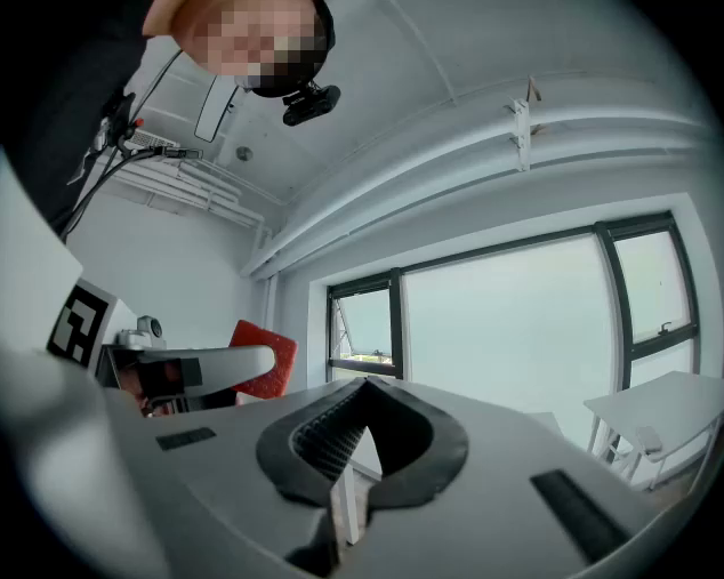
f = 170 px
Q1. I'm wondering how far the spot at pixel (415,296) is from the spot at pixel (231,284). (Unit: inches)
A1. 91.9 inches

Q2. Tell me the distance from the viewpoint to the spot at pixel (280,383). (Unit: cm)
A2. 13.9 centimeters

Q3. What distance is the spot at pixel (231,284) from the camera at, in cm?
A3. 205.5 centimeters

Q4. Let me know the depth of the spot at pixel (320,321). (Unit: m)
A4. 1.870 meters

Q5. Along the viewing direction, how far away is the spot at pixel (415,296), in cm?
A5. 143.5 centimeters

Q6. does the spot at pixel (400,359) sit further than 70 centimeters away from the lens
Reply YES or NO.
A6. YES

